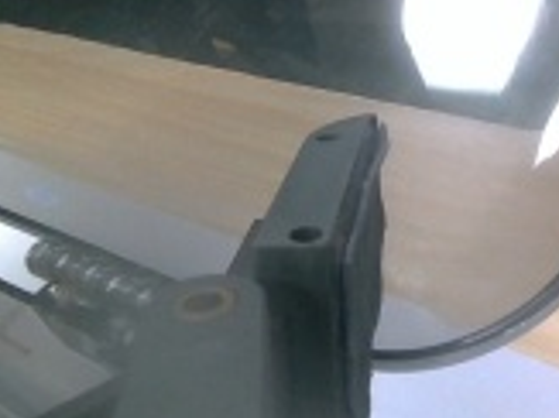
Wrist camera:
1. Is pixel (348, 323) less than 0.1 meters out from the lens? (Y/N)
Y
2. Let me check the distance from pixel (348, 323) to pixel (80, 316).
38 millimeters
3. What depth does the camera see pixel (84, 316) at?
98 millimeters
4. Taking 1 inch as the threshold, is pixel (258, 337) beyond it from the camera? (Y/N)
Y
